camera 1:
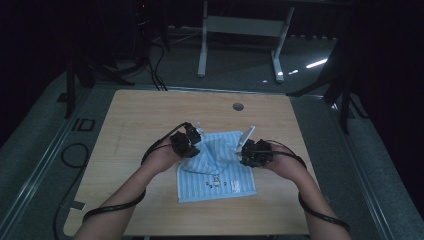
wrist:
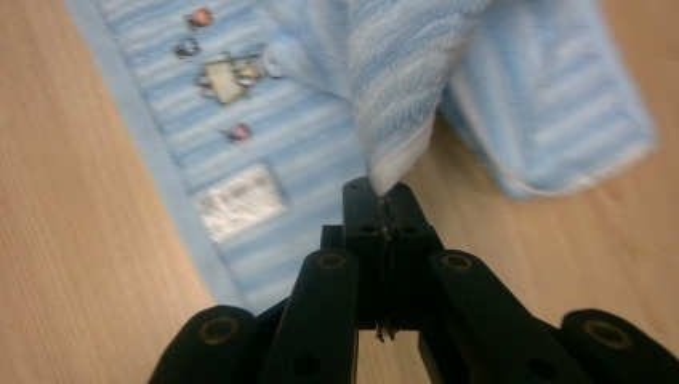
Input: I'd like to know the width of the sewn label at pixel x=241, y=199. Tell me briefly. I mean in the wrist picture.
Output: Maybe 2.6 centimetres.
